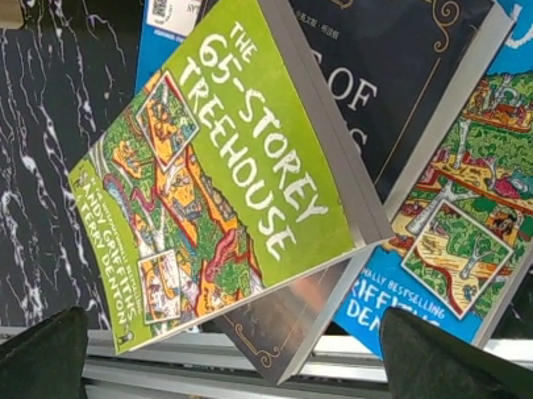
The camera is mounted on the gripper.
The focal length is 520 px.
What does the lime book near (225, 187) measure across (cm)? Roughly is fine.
13 cm
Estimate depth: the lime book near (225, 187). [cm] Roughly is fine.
25 cm
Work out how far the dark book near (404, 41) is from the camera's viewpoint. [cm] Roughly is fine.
19 cm
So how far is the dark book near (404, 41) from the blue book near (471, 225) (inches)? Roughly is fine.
3 in
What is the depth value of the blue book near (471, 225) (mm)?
217 mm
